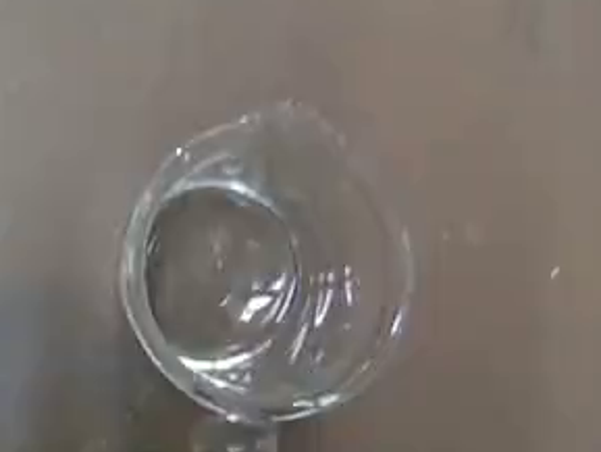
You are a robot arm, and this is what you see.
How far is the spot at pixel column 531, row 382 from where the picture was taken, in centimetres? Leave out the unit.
33.6
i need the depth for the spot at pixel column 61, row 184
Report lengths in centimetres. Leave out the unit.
29.0
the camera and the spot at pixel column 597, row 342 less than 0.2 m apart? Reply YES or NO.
NO.
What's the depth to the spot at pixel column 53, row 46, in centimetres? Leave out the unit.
29.3
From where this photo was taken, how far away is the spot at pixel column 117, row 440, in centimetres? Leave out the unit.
28.9
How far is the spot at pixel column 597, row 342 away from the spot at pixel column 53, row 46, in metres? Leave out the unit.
0.252
